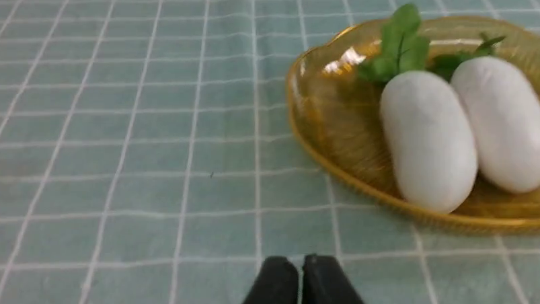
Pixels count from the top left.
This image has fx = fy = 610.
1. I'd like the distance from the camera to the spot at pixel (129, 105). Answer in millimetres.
Estimated at 482 mm.
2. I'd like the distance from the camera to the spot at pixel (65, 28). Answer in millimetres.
Estimated at 582 mm.
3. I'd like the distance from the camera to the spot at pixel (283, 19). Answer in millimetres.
Estimated at 594 mm.
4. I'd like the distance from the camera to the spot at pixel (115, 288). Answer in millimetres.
Estimated at 342 mm.
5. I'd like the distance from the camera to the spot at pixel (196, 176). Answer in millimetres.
Estimated at 414 mm.
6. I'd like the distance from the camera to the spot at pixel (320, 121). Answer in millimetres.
Estimated at 450 mm.
